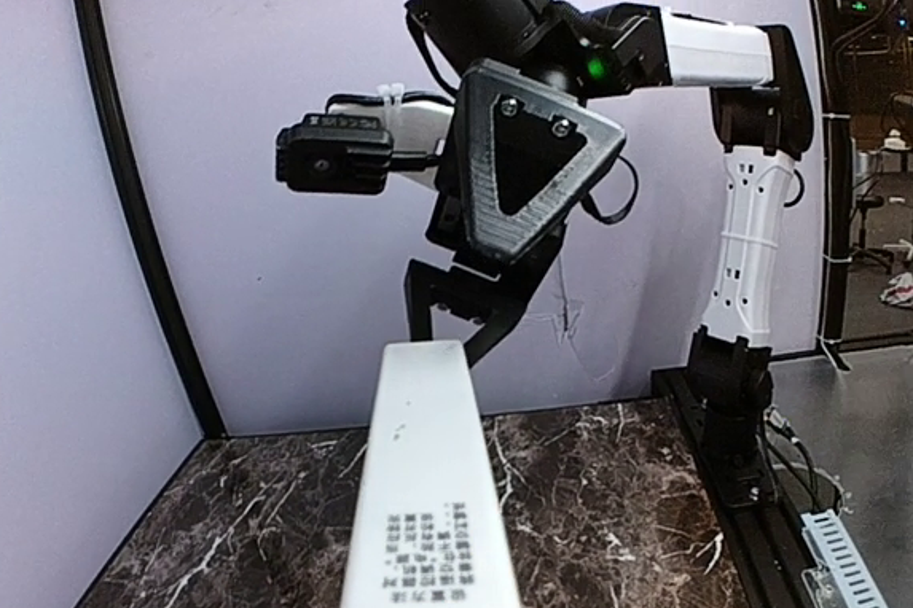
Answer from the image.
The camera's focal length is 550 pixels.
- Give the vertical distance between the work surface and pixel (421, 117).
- approx. 39.2 cm
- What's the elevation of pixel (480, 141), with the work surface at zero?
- approx. 37.9 cm
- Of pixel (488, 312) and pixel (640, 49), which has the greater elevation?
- pixel (640, 49)
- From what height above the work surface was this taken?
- approx. 38.8 cm
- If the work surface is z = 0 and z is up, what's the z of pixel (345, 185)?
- approx. 36.7 cm
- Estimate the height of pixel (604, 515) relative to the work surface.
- approx. 0.0 cm
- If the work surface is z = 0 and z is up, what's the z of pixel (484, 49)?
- approx. 42.4 cm
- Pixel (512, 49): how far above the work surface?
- approx. 42.2 cm
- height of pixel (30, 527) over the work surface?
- approx. 10.6 cm
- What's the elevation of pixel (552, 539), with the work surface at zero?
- approx. 0.0 cm
